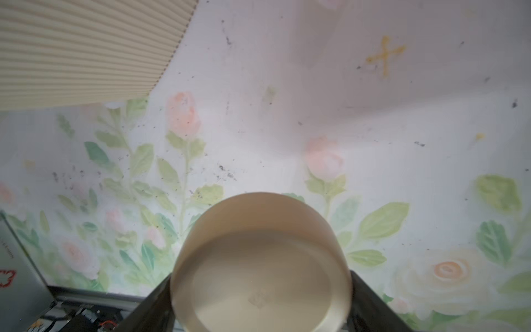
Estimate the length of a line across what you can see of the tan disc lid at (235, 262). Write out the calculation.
Real span ≈ 6.6 cm
Opposite edges: (176, 262), (346, 262)
Span in the image = 346 − 176 = 170 px
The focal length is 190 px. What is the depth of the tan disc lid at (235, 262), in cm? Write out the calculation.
Distance from the camera = focal length × real span ÷ span in the image = 190 × 6.6 ÷ 170 = 7.4 cm
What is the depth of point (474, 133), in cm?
14.9
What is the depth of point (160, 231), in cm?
28.5
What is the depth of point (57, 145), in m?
0.287
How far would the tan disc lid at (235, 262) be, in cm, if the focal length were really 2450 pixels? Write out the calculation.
Distance from the camera = focal length × real span ÷ span in the image = 2450 × 6.6 ÷ 170 = 95.1 cm
